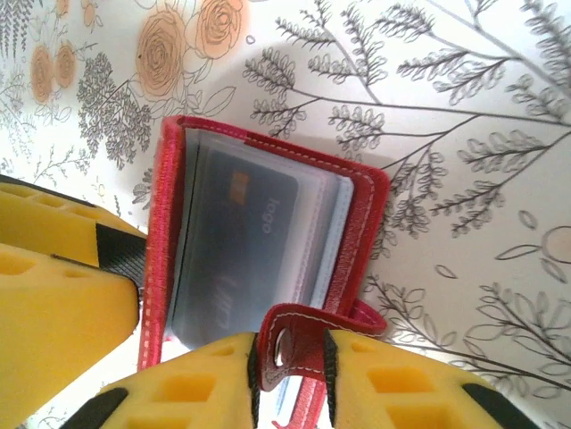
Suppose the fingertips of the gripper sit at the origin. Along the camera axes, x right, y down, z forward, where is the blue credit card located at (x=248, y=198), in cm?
(-1.5, -4.1, 2.6)
